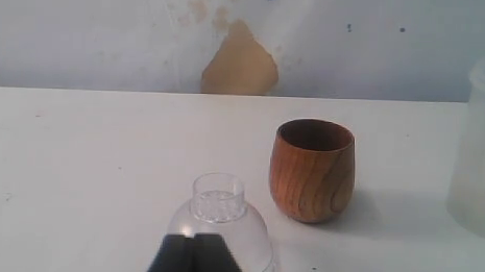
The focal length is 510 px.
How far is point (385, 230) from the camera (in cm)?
45.9
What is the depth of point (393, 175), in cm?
54.8
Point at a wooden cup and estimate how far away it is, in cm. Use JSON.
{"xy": [312, 170], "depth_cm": 43.6}
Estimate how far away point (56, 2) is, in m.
0.779
